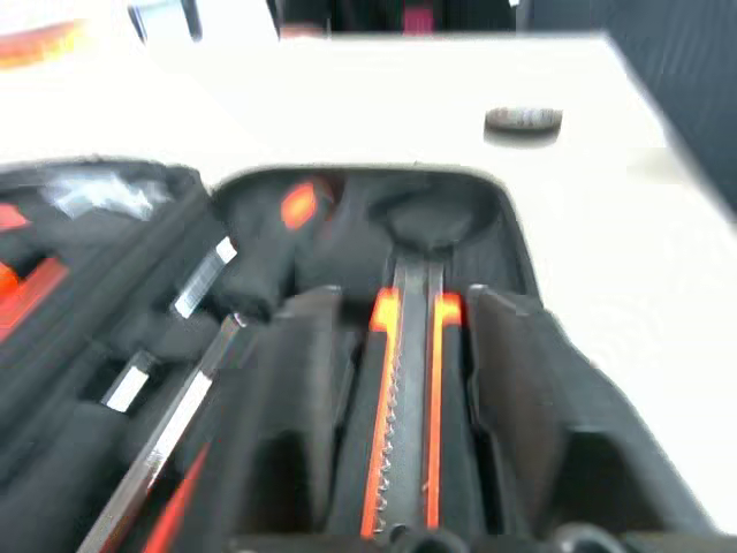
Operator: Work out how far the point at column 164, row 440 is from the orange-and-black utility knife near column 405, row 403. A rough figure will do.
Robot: 3 in
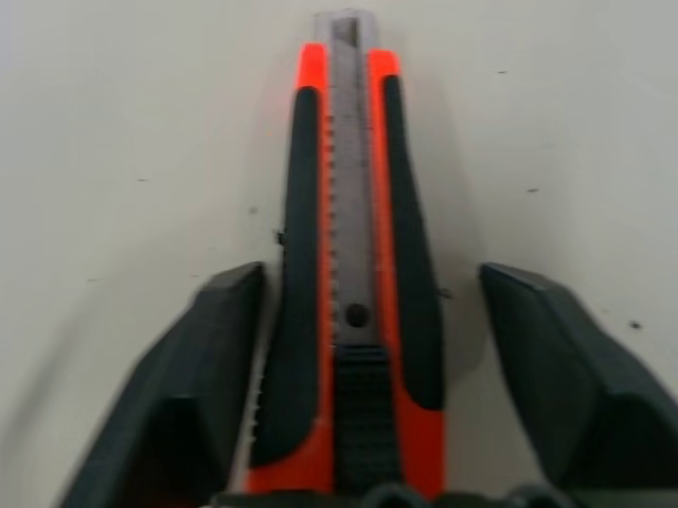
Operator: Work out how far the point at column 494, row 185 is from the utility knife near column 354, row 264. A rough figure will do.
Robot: 2 in
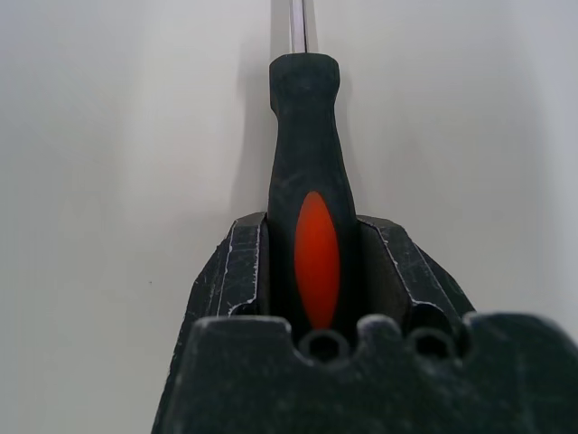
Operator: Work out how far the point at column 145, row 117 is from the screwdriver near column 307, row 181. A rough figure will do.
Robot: 2 in
